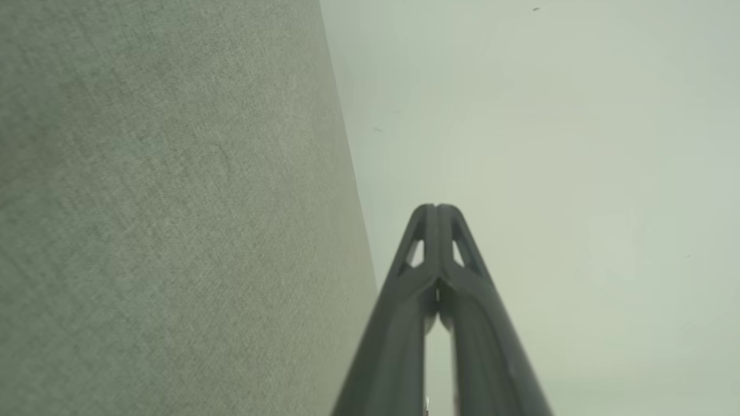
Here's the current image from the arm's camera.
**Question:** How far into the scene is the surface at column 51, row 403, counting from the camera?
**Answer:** 138 mm

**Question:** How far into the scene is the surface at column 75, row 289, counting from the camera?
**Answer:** 145 mm

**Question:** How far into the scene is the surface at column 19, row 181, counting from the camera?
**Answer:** 127 mm

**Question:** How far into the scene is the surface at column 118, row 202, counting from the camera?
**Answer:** 159 mm

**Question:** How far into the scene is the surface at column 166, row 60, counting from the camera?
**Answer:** 178 mm

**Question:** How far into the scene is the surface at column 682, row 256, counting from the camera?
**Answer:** 590 mm

